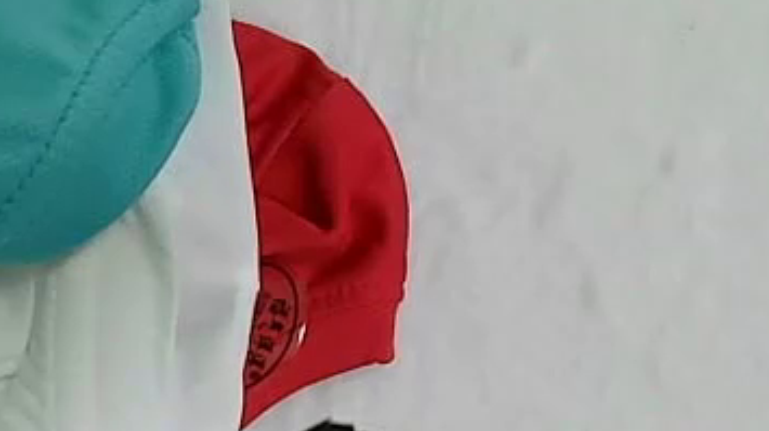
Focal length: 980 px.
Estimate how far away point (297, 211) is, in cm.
22.6
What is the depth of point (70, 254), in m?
0.201
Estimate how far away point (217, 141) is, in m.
0.217
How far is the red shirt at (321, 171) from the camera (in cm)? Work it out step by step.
Real size ≈ 7.6 cm
Edge pixels: (319, 57), (326, 380)
Size in the image = √((326 − 319)² + (380 − 57)²) = 323 px
Depth = focal length × real size ÷ size in the image = 980 × 7.6 ÷ 323 = 23.1 cm
